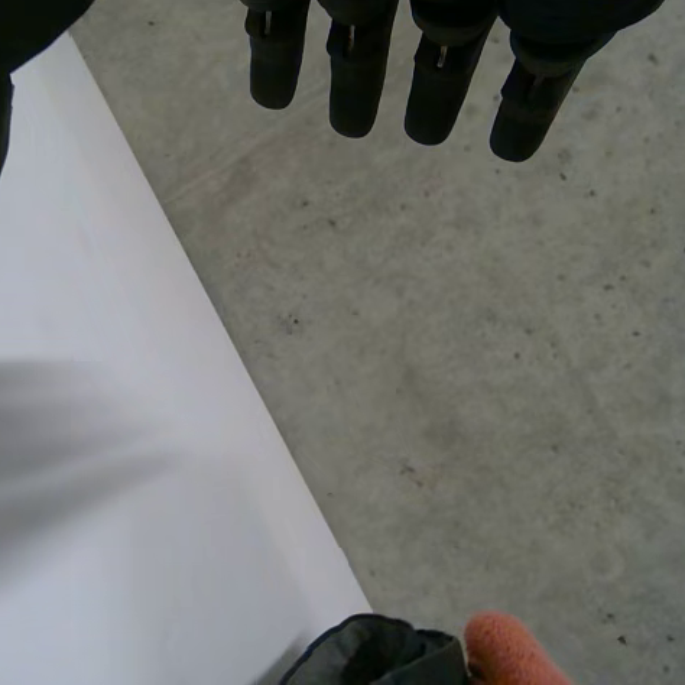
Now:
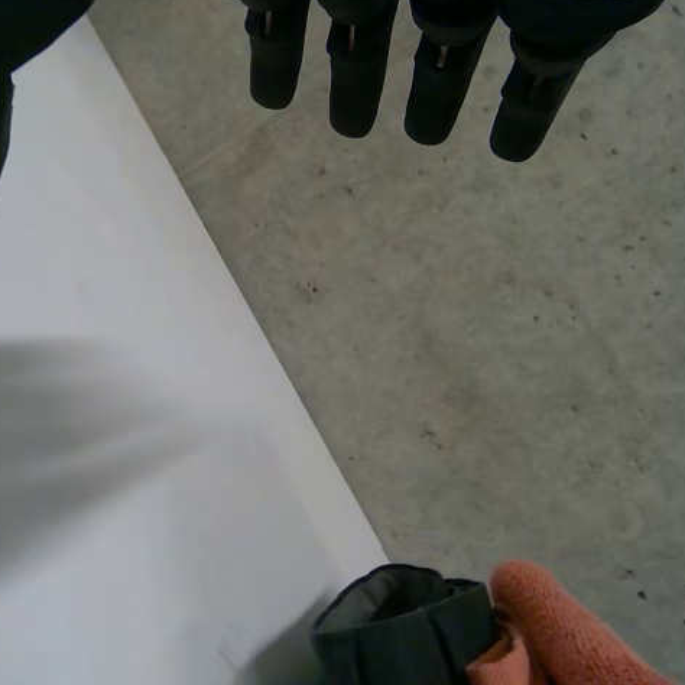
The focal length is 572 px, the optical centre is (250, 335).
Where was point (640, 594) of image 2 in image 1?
[621, 639]
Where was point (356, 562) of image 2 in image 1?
[331, 604]
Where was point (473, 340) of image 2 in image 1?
[454, 376]
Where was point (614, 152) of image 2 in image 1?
[593, 193]
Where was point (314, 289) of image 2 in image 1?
[295, 321]
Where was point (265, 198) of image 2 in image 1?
[247, 228]
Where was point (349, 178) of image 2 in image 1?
[332, 210]
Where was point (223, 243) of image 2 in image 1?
[204, 272]
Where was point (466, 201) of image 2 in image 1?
[448, 237]
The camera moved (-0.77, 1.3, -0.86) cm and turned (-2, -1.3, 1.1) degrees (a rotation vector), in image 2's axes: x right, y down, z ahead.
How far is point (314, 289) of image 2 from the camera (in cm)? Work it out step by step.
Same point in image 1: (295, 321)
Lens distortion: small
With the camera's turn undone = (295, 321) rotated by (2, 1.3, -1.1) degrees = (308, 300)
Disparity in y = 300 - 289 = 11 px
Pixels from centre = 300 - 335 = -35 px
Depth = (focal length * move down - pixels from centre * move ahead) / disparity = (572 * 1.3 - (-35) * (-0.86)) / 11 = (743.6 - 30.1) / 11 = 713.5 / 11 = 64.9 cm
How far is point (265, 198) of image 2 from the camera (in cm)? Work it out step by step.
Same point in image 1: (247, 228)
Lens distortion: small
With the camera's turn undone = (247, 228) rotated by (2, 1.3, -1.1) degrees = (258, 207)
Disparity in y = 207 - 198 = 9 px, too small to triangulate
Estimated depth ~ 67.5 cm
